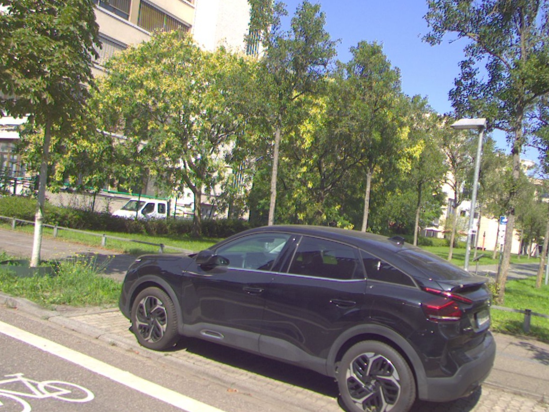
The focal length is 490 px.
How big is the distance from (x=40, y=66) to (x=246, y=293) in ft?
19.4

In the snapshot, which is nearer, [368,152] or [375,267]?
[375,267]

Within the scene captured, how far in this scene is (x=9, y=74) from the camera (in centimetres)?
853

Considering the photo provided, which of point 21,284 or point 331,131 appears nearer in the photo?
point 21,284

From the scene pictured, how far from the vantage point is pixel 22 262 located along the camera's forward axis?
10.2 m

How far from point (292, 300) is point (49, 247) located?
11.2m

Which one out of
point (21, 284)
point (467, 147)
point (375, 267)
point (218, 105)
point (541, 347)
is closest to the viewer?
point (375, 267)

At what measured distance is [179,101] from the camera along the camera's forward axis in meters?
17.3

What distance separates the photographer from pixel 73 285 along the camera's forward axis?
8213 millimetres

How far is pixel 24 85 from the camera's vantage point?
769 cm

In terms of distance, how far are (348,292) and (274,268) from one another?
0.82 m

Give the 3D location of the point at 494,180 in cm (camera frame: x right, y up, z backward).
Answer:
(1524, 169, -3307)

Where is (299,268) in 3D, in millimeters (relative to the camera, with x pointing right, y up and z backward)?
(245, -563, -4634)

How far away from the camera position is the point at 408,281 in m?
4.19

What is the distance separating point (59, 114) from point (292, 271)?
229 inches

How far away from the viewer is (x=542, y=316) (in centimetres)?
941

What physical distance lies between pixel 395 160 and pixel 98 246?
13.6 meters

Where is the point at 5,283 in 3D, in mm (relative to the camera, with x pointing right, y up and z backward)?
(-4072, -1148, -7875)

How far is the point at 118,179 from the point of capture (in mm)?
19407

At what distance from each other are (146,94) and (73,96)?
7220mm

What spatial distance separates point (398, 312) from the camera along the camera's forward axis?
401 cm

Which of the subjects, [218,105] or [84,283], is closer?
[84,283]

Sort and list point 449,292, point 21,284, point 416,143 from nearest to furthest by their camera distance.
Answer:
point 449,292, point 21,284, point 416,143
